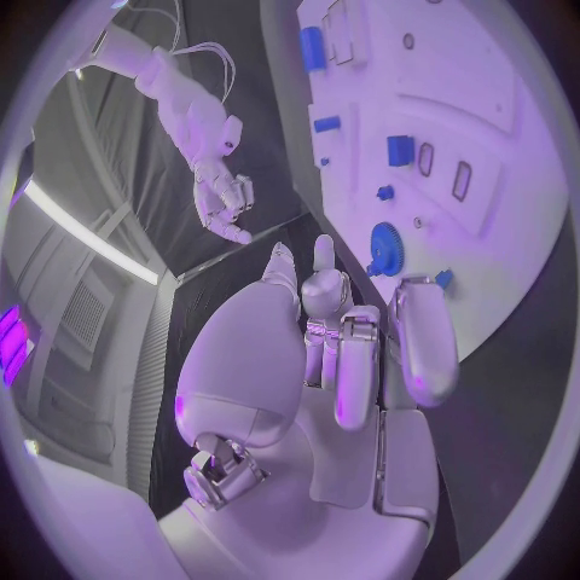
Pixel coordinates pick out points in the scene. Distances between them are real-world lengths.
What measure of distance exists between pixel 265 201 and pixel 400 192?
1.172 m

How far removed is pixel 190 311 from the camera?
1.101 m

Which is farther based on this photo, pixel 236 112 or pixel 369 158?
pixel 236 112

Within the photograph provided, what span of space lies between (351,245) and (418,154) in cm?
23.9

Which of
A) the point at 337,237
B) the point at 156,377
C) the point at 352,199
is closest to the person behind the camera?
the point at 352,199

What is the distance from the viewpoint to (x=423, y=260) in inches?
5.69

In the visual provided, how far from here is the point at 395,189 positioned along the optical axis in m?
0.154

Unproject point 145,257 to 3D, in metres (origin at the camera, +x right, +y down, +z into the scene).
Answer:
(-2.091, -0.391, 1.778)

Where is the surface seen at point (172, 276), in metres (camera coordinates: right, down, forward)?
(-1.117, -0.120, 1.291)

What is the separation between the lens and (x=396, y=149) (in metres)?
0.103

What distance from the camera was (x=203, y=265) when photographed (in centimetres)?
131.5

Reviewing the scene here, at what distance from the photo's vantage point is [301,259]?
1.003 metres

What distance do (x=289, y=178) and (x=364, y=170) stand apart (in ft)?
3.488

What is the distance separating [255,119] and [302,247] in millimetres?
732

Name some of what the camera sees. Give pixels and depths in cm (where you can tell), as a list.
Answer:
- disc (386, 248): 18.6 cm
- board (508, 181)

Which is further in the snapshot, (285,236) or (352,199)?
(285,236)

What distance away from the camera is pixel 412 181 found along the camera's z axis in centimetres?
11.9

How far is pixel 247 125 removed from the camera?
79.0 cm
